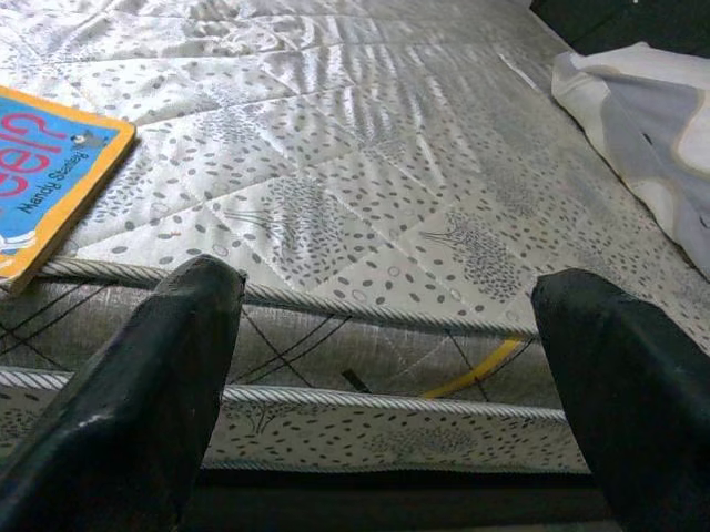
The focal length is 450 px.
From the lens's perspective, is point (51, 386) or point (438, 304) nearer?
point (51, 386)

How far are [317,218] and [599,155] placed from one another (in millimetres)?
574

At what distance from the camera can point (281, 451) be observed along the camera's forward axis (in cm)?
37.3

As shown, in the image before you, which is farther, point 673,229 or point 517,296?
point 673,229

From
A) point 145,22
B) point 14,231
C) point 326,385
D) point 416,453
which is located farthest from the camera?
point 145,22

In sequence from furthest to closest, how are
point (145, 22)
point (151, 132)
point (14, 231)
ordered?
point (145, 22) → point (151, 132) → point (14, 231)

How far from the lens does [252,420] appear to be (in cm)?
32.4

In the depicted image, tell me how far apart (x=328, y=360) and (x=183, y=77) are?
31.7 centimetres

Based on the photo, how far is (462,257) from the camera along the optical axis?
1.249ft

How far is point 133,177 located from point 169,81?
0.500ft

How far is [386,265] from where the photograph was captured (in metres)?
0.34

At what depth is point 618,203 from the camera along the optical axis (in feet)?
1.98

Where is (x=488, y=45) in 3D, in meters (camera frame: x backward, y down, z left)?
(-0.960, -0.467, -0.280)

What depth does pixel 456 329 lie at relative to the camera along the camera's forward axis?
32.5 cm

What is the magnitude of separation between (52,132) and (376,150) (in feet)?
0.91

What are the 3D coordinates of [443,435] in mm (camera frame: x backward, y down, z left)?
(-383, 149, -72)

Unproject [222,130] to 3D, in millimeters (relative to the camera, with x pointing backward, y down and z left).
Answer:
(-390, -116, 120)

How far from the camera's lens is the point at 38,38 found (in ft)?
1.30

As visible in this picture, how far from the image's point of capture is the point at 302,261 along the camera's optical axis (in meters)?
0.31

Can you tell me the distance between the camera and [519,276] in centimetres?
39.2

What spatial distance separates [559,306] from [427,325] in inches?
8.99

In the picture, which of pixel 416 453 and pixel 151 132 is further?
pixel 416 453

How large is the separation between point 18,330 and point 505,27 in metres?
1.24
